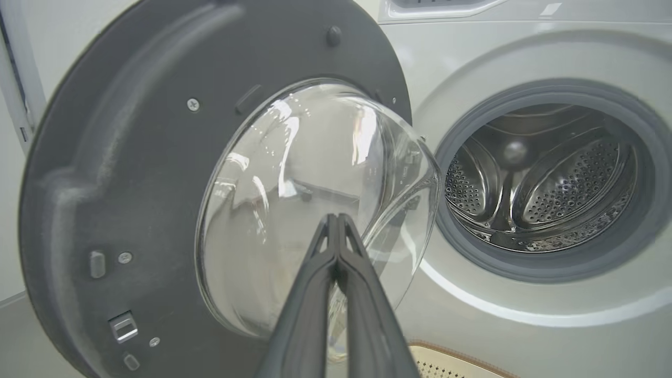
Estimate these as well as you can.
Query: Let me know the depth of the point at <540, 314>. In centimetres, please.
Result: The point at <540, 314> sits about 44 centimetres away.
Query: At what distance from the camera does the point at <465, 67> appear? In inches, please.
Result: It's 15 inches away.
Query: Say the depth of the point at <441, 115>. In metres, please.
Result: The point at <441, 115> sits about 0.42 metres away.
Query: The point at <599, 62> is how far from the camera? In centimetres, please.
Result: Maybe 30 centimetres.
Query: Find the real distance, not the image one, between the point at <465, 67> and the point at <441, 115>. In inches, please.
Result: About 3 inches, straight-line.
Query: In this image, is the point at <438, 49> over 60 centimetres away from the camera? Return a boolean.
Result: False
